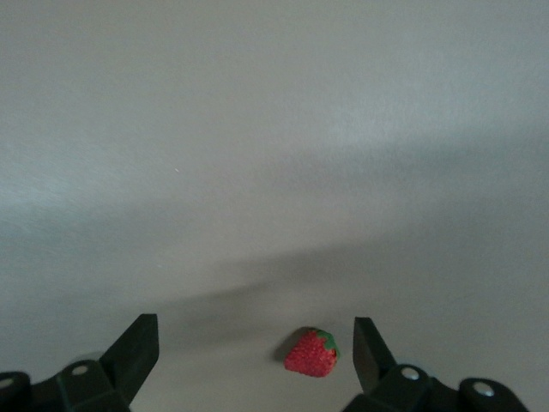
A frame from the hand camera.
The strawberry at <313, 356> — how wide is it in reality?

about 0.030m

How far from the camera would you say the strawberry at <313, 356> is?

about 0.228m

